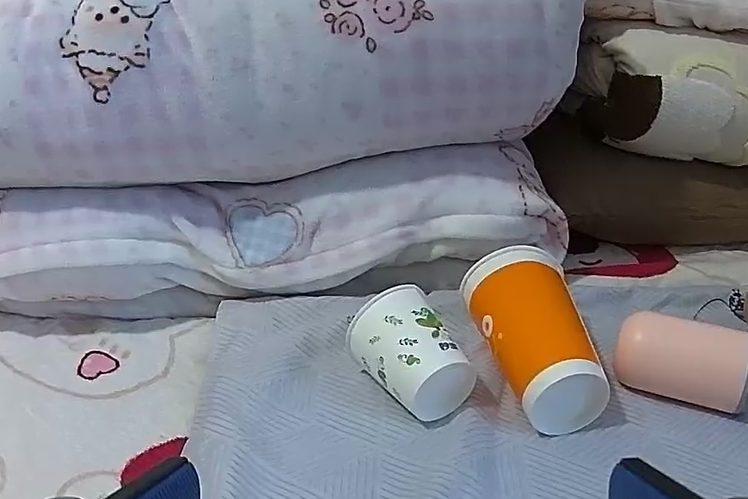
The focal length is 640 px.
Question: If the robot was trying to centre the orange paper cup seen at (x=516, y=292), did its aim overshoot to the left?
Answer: yes

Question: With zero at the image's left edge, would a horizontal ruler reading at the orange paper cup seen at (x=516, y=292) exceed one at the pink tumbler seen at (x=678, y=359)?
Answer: no

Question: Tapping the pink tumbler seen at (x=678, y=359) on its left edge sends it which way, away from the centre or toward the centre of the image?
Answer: away from the centre

